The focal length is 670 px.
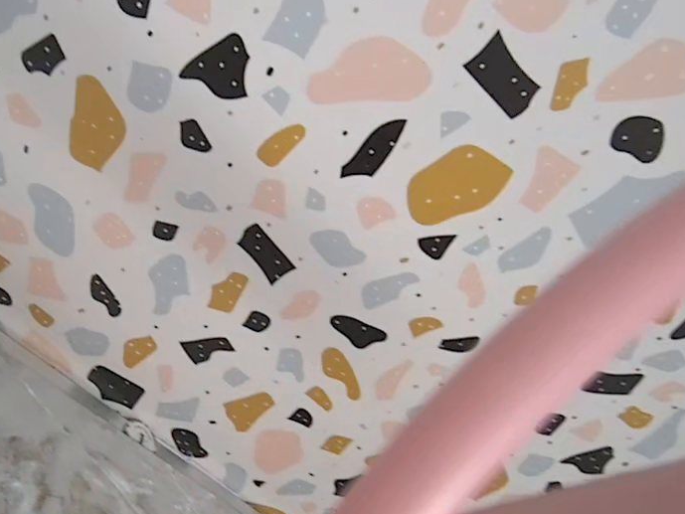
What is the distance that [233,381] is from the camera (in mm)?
609

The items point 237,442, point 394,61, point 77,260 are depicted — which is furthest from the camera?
point 237,442

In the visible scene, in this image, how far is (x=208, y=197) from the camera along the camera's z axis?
499 millimetres

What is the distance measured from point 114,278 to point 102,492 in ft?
0.55

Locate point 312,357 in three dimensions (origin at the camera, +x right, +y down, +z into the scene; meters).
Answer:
(-0.029, 0.084, 0.603)

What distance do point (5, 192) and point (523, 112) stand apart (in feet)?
1.17

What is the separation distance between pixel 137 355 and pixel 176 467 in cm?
12.0

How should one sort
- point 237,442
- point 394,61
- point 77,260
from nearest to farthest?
point 394,61 < point 77,260 < point 237,442

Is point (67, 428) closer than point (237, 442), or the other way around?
point (67, 428)

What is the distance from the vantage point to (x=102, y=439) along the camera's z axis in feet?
1.78

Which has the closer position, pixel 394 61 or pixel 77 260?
pixel 394 61

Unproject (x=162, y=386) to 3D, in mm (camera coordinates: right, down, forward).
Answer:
(-166, 112, 600)

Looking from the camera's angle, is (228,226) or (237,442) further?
(237,442)

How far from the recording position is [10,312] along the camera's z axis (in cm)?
53.0

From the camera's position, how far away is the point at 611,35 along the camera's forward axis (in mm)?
484

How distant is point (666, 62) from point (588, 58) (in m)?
0.05

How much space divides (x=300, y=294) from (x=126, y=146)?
0.18 m

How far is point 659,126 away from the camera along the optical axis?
0.52 meters

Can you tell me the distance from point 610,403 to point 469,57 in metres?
0.34

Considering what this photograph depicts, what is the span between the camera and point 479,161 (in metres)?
0.52

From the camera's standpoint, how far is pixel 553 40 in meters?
0.48

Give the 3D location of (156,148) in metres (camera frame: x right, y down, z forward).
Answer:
(-0.132, -0.071, 0.472)

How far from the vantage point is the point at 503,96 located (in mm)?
494
